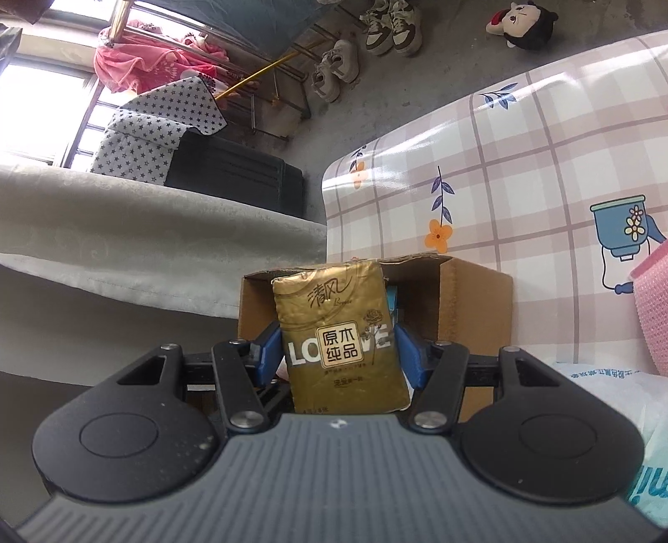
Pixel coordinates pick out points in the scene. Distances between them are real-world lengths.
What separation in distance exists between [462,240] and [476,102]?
0.16 meters

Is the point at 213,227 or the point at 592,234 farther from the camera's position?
the point at 213,227

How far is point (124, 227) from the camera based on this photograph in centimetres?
69.3

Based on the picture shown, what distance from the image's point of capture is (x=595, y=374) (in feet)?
0.59

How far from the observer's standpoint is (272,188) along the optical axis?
1.18 metres

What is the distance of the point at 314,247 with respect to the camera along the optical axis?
39.26 inches

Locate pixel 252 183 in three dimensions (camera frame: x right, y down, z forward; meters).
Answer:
(-0.325, -0.285, 1.127)

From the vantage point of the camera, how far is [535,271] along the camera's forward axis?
0.24m

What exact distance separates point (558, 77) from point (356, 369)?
1.060ft

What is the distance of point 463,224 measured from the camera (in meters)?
0.30

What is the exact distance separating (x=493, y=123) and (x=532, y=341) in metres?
0.22

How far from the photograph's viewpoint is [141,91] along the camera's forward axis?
130.9 centimetres

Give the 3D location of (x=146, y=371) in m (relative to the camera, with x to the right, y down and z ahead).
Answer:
(-0.055, 0.032, 0.073)

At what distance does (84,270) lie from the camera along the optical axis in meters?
0.58

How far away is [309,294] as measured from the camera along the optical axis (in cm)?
12.2

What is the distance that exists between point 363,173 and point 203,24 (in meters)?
1.40

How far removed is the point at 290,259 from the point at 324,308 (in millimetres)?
859

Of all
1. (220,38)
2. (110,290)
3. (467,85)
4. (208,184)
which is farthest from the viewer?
(220,38)

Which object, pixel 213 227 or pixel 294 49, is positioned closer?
pixel 213 227

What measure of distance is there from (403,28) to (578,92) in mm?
911

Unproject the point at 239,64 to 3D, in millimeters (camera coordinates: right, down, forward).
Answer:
(-585, -1156, 1518)

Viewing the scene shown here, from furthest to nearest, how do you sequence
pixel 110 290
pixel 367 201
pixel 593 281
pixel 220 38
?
pixel 220 38 → pixel 110 290 → pixel 367 201 → pixel 593 281

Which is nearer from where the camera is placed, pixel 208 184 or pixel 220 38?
pixel 208 184
